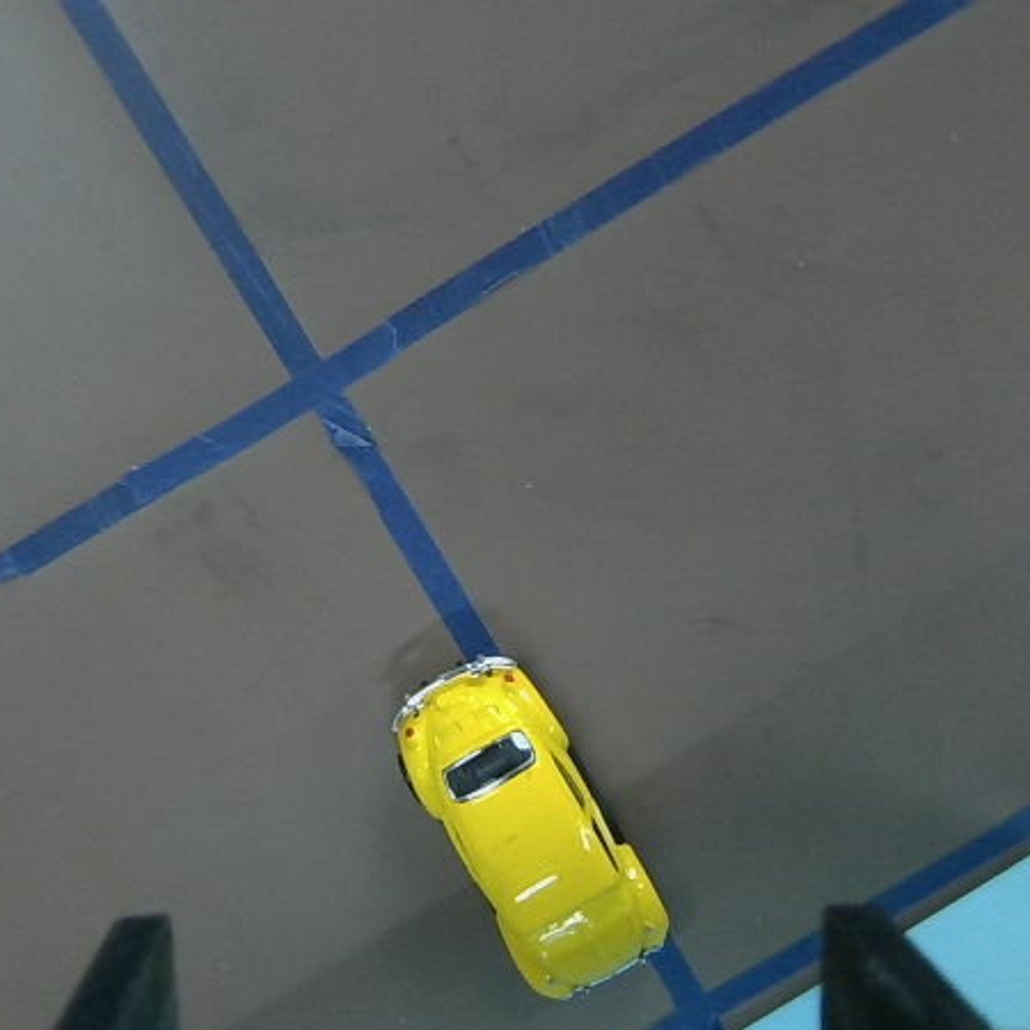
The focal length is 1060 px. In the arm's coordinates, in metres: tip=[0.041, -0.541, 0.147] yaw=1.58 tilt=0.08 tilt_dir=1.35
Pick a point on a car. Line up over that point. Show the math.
Car: at (486, 761)
Spot straight below the gripper: (408, 670)
Error right in the picture ~ 0.019 m
Error up in the picture ~ -0.020 m
Picture right, in the arm's axes = (cos(yaw), sin(yaw)) = (cos(1.58), sin(1.58)) = (-0.009, 1.000)
Picture up, in the arm's axes = (-sin(yaw), cos(yaw)) = (-1.000, -0.009)
Move = error right * picture right + error up * picture up = 0.019 * (-0.009, 1.000) + (-0.020) * (-1.000, -0.009) = (0.020, 0.019) m
Goal = tip + move = (0.041, -0.541) + (0.020, 0.019) = (0.061, -0.522) m
Length of the move = sqrt(0.020**2 + 0.019**2) = 0.028 m
Lined up before the move (within 0.02 m)? 0.028 >= 0.02, so no
